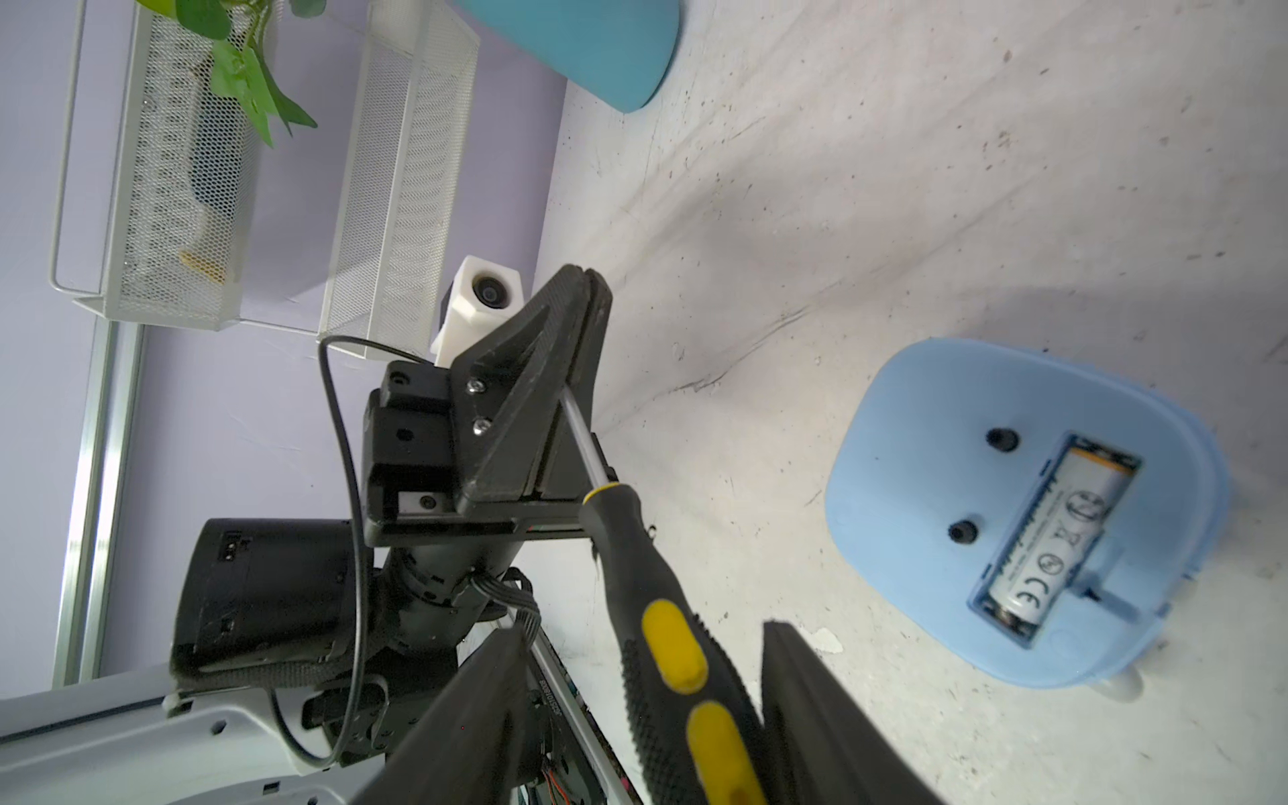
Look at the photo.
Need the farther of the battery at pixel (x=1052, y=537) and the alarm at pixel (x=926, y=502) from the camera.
The alarm
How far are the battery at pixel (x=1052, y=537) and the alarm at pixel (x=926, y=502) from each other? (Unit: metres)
Approx. 0.032 metres
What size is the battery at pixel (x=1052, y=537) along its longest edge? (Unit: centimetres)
Approx. 5.7 centimetres
